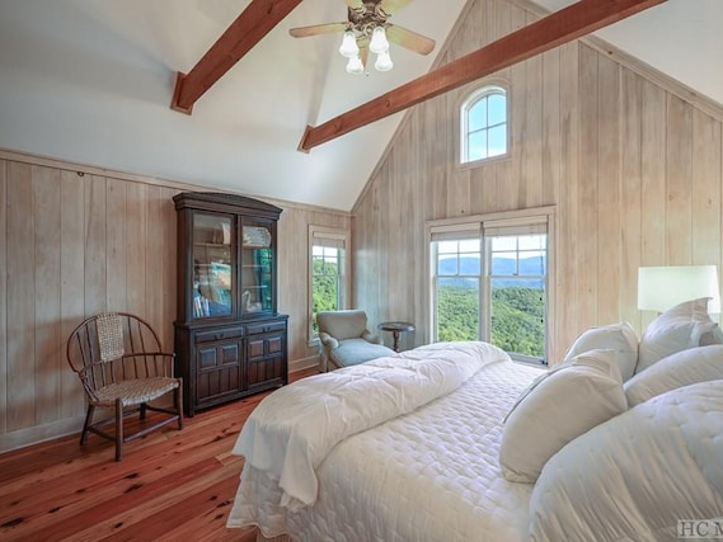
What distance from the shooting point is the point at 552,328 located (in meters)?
3.31

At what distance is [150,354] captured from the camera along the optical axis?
2993 millimetres

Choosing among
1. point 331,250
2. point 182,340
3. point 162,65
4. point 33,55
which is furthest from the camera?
point 331,250

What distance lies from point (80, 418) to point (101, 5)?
3.18m

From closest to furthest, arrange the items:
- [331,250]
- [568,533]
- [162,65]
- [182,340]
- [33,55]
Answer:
[568,533], [33,55], [162,65], [182,340], [331,250]

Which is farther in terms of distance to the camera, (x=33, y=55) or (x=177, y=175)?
(x=177, y=175)

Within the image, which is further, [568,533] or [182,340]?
[182,340]

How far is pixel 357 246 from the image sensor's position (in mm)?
5117

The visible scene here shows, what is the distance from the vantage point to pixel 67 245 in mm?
2799

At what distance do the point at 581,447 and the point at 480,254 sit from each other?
3.03m

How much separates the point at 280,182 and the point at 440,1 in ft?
8.47

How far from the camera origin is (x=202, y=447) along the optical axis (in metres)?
2.59

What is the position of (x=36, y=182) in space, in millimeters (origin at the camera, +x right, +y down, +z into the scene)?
(-2617, -714, 2649)

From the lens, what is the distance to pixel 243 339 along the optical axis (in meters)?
3.53

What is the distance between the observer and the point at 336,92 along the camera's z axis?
3.59 m

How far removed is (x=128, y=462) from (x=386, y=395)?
6.83 feet

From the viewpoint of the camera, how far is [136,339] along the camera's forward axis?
3.17 metres

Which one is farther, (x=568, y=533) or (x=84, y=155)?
(x=84, y=155)

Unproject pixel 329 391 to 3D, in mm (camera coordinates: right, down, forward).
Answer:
(-155, 581, 1616)

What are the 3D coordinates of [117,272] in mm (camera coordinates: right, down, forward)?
(-2263, 13, 3069)

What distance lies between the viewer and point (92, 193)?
292 cm

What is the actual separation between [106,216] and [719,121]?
501 cm

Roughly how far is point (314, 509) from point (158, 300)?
2795mm
